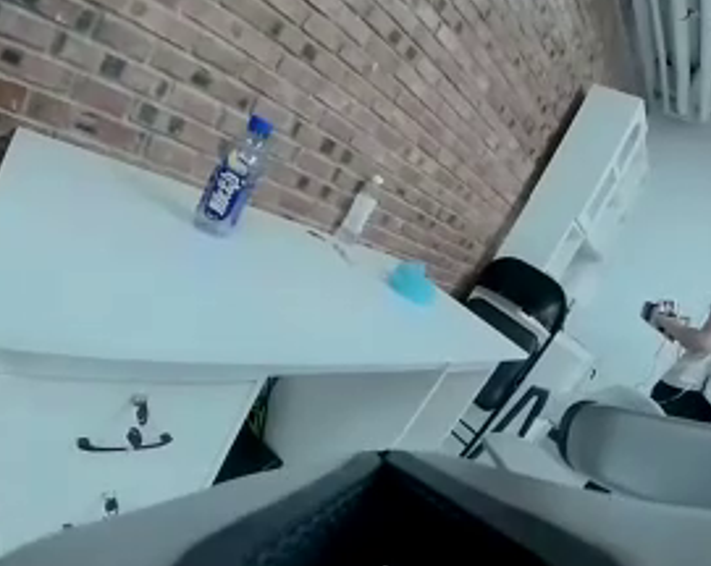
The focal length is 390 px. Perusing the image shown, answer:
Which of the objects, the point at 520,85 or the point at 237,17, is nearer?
the point at 237,17

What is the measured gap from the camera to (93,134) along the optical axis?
0.66 m

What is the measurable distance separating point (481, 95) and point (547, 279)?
80.6 centimetres

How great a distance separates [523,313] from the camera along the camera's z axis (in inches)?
64.23

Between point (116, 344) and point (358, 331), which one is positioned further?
point (358, 331)

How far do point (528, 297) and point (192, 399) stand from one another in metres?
1.51

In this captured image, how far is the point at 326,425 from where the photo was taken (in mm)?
1091

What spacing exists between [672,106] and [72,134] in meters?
3.30

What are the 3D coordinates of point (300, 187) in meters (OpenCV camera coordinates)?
(-0.147, -0.254, 1.032)

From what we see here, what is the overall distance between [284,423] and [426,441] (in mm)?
446

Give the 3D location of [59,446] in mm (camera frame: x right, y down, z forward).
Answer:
(-316, 177, 359)

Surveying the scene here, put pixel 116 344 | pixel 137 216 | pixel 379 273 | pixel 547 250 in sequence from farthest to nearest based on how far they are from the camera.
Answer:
pixel 547 250 → pixel 379 273 → pixel 137 216 → pixel 116 344

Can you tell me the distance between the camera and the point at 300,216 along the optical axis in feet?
3.56

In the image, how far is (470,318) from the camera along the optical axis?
1137mm

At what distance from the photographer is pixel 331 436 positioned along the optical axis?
42.25 inches

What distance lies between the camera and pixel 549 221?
1.65 meters

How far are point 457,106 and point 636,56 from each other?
1.69m

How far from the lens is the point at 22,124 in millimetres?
572

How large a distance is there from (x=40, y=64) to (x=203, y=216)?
1.368 feet

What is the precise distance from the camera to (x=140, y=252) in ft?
1.50

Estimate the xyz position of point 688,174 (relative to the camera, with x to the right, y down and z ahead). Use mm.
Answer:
(2312, -736, 2193)

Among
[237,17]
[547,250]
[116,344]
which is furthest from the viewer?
[547,250]

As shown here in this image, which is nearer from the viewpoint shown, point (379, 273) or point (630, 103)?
point (379, 273)
